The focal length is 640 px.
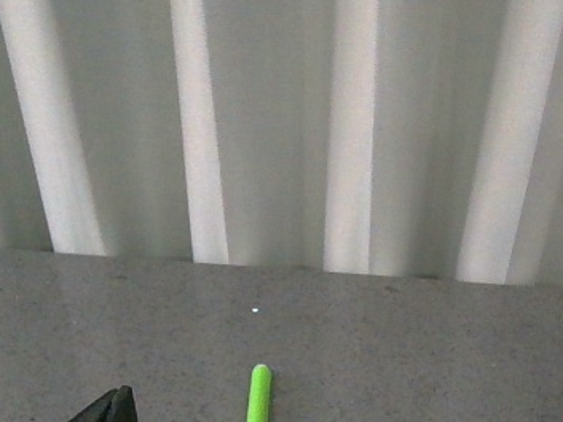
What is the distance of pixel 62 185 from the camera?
0.699m

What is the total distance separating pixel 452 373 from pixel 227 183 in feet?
0.961

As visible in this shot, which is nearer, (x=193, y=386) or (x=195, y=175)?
(x=193, y=386)

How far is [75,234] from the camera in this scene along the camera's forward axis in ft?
2.399

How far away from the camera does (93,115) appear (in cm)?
67.5

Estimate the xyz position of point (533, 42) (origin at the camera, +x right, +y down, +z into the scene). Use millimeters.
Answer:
(217, -145, 550)

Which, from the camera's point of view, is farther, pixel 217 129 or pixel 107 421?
pixel 217 129

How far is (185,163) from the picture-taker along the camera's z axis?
67.6 cm

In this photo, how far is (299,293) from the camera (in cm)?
65.7

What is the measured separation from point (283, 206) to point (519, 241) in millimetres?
255

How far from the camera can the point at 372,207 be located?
642 mm

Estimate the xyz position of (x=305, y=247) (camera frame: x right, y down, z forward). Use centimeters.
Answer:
(2.8, 4.3, 73.5)

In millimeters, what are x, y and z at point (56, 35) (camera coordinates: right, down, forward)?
(-206, -160, 622)

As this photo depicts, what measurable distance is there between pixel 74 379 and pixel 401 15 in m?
0.416

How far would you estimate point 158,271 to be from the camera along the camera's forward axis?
2.291 feet

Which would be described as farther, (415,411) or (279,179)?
(279,179)

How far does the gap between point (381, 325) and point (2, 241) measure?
467 millimetres

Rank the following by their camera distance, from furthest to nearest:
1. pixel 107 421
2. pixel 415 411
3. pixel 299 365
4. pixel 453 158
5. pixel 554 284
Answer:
pixel 554 284 > pixel 453 158 > pixel 299 365 > pixel 415 411 > pixel 107 421

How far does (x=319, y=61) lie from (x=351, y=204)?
0.143 m

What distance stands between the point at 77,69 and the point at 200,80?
0.416 feet

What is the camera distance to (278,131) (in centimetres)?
66.6

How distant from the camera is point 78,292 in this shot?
659 millimetres

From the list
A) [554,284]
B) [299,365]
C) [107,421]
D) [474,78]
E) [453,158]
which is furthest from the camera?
[554,284]
